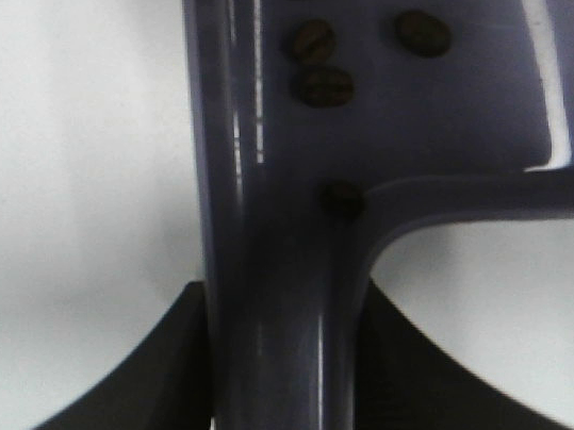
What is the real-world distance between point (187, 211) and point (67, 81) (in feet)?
0.120

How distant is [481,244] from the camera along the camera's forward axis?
0.122 metres

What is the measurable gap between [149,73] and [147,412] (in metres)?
0.065

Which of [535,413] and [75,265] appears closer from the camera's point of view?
[535,413]

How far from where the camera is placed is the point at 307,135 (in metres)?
0.117

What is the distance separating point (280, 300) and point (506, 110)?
6.8 centimetres

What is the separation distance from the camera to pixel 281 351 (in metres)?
0.131

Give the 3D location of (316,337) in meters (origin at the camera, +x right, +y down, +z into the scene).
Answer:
(0.007, 0.030, 0.131)

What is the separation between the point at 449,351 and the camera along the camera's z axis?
0.427 ft

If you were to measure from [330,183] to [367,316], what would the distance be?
0.032 meters

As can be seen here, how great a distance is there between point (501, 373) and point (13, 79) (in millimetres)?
128

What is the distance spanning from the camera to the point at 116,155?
110 millimetres

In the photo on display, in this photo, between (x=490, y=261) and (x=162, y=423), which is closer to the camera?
(x=162, y=423)

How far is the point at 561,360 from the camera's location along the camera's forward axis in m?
0.131

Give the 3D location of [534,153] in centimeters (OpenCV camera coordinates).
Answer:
(5.6, -1.4, 12.2)

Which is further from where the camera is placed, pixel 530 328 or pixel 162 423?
pixel 530 328

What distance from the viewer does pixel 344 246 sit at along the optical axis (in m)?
0.124

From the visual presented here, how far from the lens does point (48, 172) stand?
11.0cm

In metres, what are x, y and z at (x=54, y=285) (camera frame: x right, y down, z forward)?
(-0.052, 0.016, 0.119)

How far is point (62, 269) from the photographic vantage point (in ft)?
0.385

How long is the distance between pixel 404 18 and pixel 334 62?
0.017 meters
